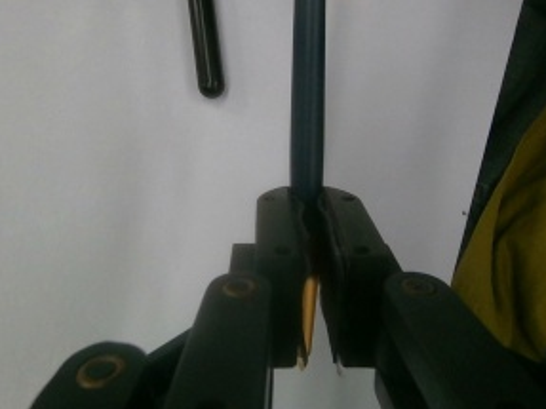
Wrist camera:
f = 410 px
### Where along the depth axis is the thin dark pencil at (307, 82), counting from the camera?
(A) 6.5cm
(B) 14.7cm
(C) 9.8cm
(C) 9.8cm

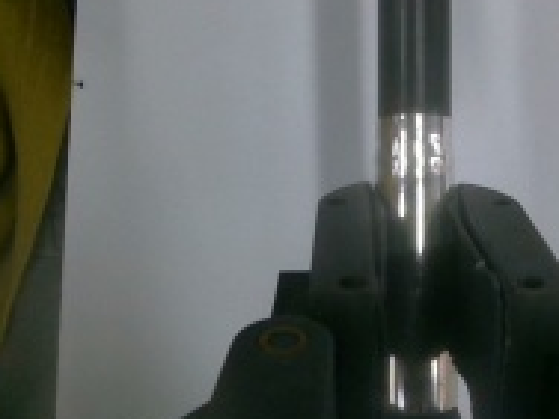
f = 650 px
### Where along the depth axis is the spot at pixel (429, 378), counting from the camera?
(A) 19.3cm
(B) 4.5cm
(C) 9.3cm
(C) 9.3cm

